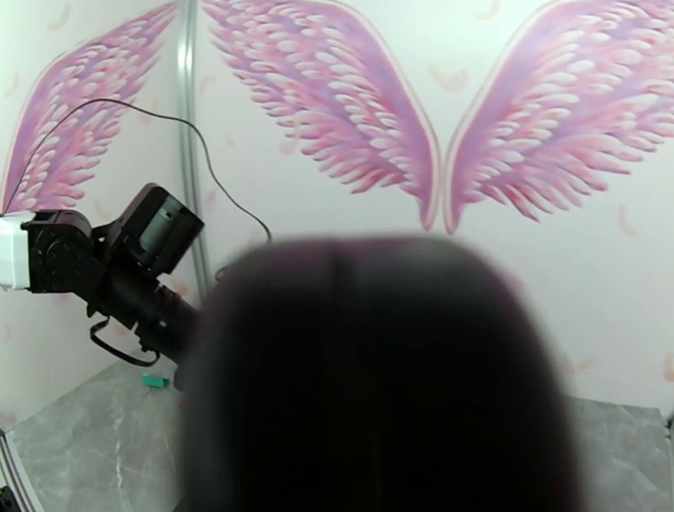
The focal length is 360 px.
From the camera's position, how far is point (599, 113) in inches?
15.06

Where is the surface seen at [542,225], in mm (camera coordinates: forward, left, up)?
(484, -299, 51)

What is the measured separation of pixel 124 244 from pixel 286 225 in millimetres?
474

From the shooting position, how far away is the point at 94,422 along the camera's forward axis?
444 millimetres

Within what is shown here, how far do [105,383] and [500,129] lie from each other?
84.6 centimetres

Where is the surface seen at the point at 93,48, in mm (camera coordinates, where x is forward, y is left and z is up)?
(481, 543, 447)

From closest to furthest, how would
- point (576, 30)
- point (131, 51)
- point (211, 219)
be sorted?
1. point (576, 30)
2. point (131, 51)
3. point (211, 219)

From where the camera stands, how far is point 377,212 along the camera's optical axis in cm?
61.4

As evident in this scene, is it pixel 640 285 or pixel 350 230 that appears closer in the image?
pixel 640 285

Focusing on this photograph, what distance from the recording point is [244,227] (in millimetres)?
783

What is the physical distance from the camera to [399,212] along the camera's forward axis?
23.44 inches

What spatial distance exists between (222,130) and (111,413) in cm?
63.7

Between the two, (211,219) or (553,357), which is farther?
(211,219)

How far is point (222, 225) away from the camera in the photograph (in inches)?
32.12

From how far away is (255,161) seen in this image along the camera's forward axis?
0.71 meters

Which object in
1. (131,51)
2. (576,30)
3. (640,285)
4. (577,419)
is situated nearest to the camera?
(576,30)

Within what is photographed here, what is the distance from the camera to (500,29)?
1.356 ft

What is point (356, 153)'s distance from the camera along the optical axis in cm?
59.9

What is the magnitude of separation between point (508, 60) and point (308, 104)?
0.36 meters

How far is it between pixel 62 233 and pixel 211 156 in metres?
0.61

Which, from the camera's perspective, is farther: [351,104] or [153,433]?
[351,104]

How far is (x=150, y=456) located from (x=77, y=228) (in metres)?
0.39

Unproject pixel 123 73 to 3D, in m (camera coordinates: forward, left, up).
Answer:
(0.575, 0.499, 0.410)
